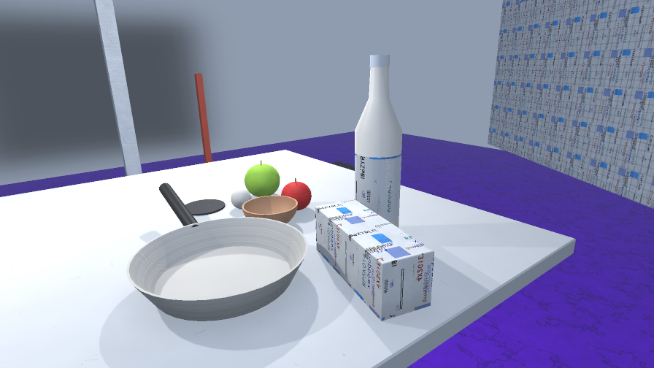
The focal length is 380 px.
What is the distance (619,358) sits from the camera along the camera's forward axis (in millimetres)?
1489

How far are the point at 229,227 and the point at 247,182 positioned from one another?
0.227 metres

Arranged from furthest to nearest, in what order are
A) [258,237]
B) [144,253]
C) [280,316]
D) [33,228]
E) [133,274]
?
1. [33,228]
2. [258,237]
3. [144,253]
4. [133,274]
5. [280,316]

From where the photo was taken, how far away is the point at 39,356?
15.86 inches

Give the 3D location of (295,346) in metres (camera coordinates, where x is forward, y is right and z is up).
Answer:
(0.410, -0.033, -0.175)

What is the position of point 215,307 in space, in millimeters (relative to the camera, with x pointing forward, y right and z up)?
(432, -126, -140)

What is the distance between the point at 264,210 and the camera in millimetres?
758

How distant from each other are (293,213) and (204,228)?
0.529 feet

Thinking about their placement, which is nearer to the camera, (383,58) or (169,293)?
(169,293)

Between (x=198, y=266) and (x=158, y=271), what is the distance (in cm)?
5.4

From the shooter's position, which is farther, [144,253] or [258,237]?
[258,237]

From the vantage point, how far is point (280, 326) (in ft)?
1.451

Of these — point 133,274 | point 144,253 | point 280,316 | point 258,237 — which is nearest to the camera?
point 280,316

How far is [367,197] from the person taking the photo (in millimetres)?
614

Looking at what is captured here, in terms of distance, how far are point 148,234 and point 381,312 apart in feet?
1.528

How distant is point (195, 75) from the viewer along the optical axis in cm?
260.4

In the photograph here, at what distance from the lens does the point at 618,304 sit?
1.816m

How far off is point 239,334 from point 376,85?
0.395m

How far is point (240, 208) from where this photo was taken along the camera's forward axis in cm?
80.1

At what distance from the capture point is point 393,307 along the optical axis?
447 mm

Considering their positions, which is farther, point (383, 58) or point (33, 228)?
point (33, 228)

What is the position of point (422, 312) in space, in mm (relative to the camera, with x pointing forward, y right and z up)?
(461, 116, -155)

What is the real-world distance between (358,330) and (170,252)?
1.045ft
